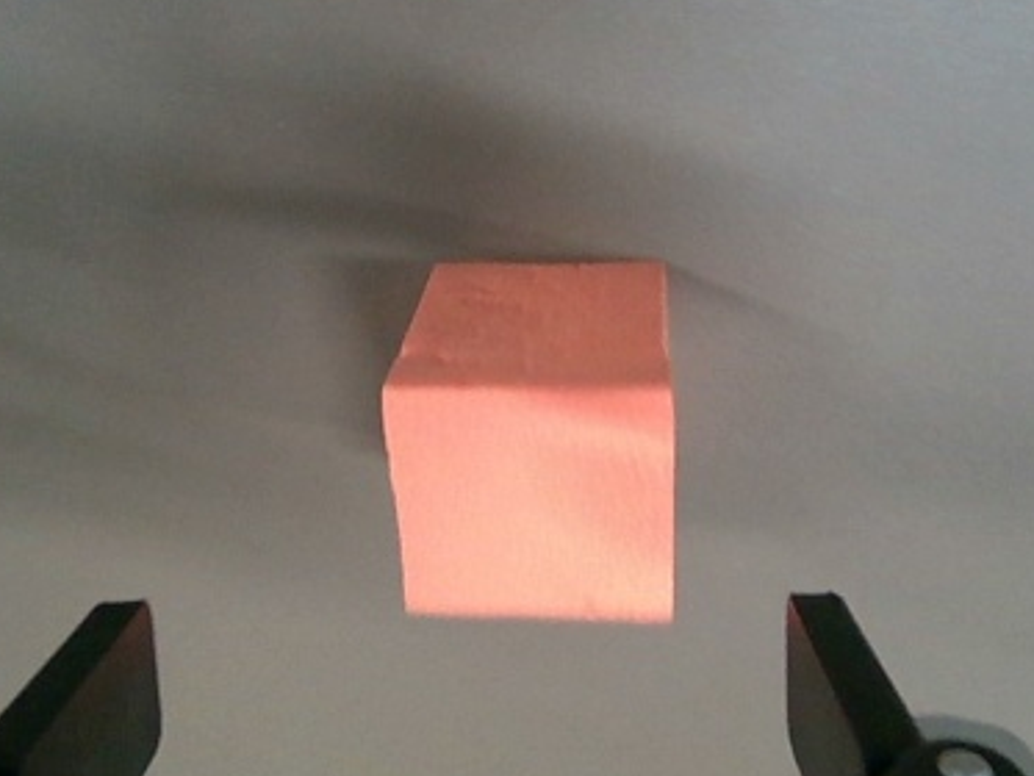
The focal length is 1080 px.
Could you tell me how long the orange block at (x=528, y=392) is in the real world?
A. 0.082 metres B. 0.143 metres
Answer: A.
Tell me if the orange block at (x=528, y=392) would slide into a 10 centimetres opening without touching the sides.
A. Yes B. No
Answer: A.
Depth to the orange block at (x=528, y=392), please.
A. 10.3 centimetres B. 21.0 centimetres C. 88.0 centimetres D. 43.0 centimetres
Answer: B.
